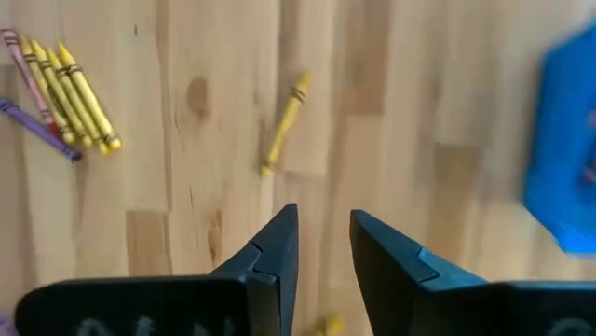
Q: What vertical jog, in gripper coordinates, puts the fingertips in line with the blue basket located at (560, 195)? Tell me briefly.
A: Move 3.2 cm down.
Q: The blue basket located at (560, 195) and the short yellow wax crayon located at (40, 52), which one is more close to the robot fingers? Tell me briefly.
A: the blue basket
